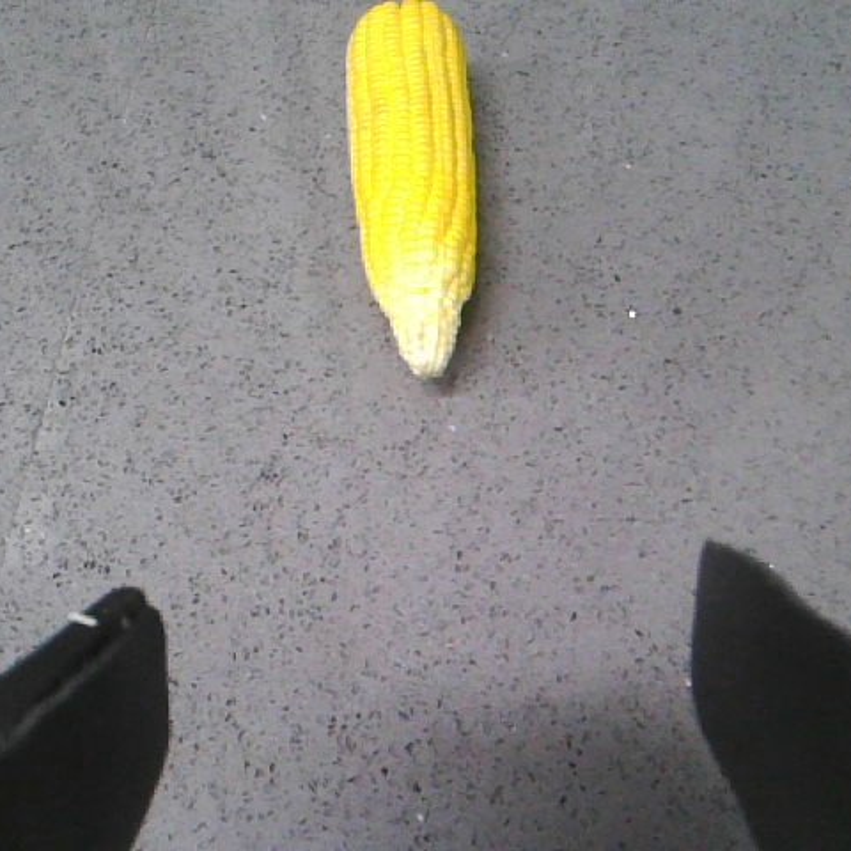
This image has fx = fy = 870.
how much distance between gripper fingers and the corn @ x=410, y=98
0.269 metres
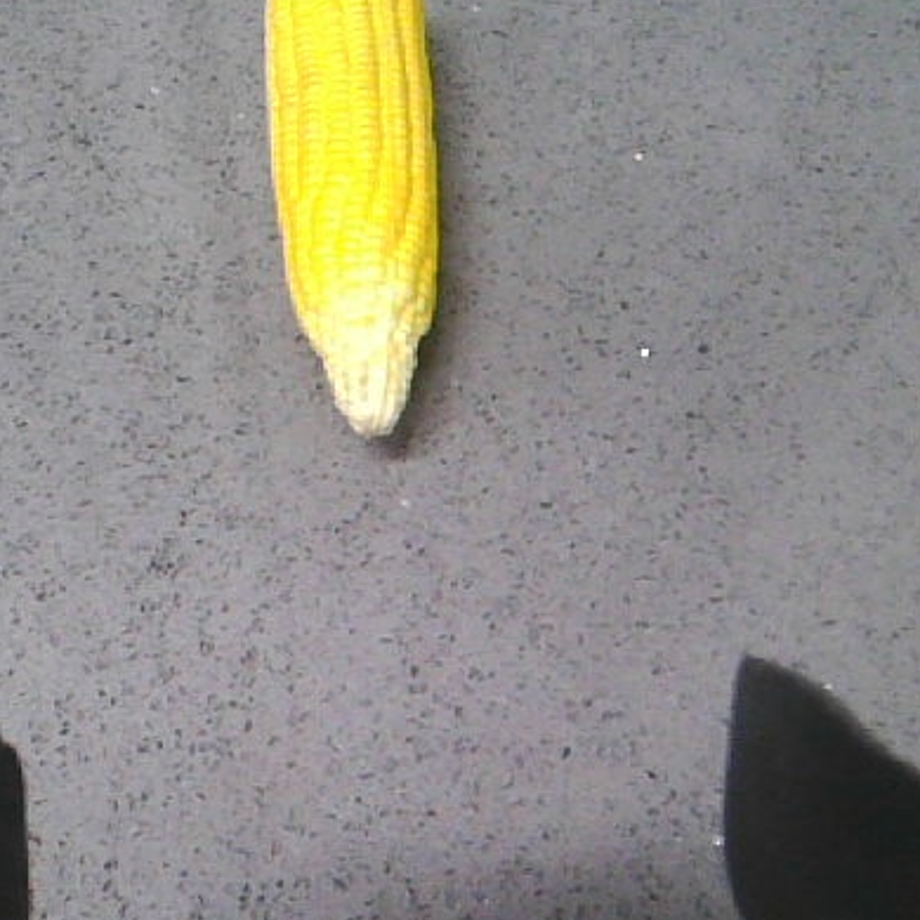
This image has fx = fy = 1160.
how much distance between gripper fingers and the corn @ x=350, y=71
0.268 metres
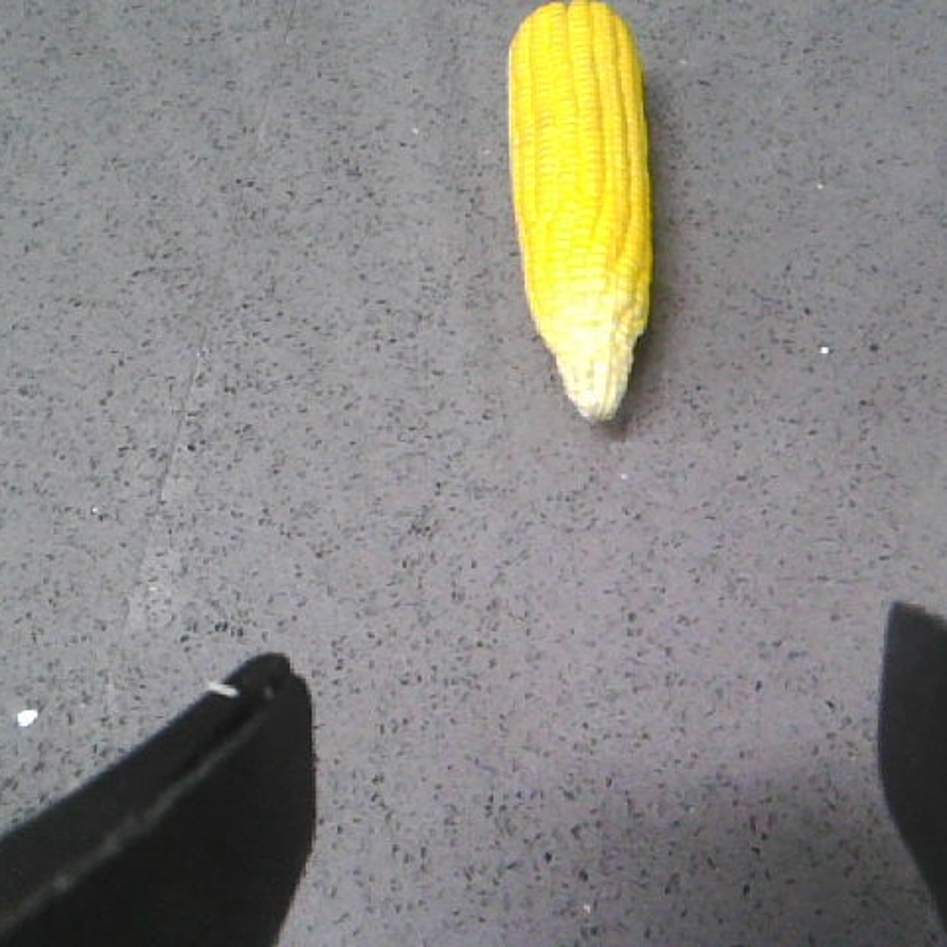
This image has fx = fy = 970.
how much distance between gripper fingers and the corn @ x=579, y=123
0.264 metres
